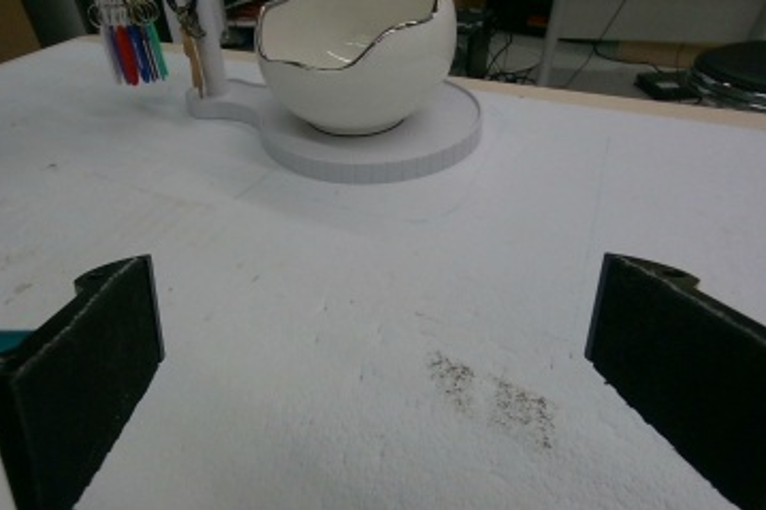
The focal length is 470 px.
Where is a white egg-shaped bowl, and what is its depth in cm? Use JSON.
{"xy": [336, 35], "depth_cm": 35.5}
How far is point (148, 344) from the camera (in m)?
0.09
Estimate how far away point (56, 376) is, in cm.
6.2
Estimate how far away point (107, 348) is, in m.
0.07
